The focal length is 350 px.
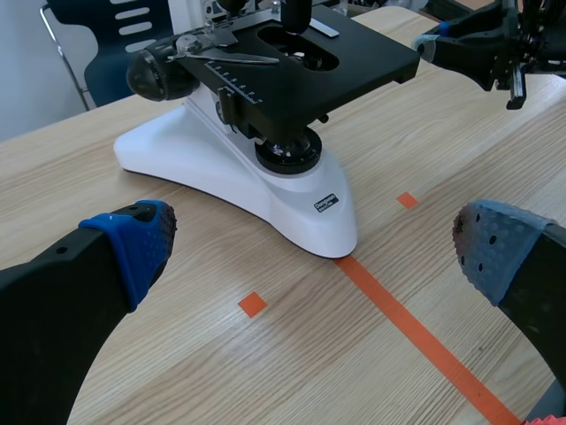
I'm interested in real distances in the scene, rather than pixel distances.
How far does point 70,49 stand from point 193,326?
3.577 feet

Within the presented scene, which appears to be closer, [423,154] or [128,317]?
[128,317]

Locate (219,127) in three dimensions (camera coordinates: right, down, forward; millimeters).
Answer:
(-68, -93, 357)

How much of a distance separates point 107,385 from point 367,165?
0.359m

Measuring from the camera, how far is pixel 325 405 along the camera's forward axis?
27.2cm

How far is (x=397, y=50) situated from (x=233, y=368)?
0.935 feet

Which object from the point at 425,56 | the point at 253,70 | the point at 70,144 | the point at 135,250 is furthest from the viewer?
the point at 70,144

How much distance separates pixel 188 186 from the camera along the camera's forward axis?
0.385 metres

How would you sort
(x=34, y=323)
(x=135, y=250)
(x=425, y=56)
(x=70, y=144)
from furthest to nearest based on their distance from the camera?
(x=70, y=144) → (x=425, y=56) → (x=135, y=250) → (x=34, y=323)

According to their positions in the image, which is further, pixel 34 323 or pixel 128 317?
pixel 128 317

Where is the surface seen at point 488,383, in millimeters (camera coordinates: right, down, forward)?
(168, 137, 285)

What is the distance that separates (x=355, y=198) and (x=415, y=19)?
0.519 metres

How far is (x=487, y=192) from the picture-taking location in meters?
0.417

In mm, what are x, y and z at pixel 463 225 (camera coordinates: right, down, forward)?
(55, 2, 107)

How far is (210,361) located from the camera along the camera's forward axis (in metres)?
0.290

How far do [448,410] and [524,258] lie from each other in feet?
0.803

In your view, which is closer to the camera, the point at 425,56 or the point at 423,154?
the point at 425,56

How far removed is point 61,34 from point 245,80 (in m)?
1.043

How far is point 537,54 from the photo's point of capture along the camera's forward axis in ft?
1.011

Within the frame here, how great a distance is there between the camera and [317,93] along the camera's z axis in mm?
235

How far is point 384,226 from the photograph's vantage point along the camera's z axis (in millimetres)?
382

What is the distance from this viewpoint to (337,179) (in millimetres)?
340

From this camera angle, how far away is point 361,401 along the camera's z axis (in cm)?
27.4
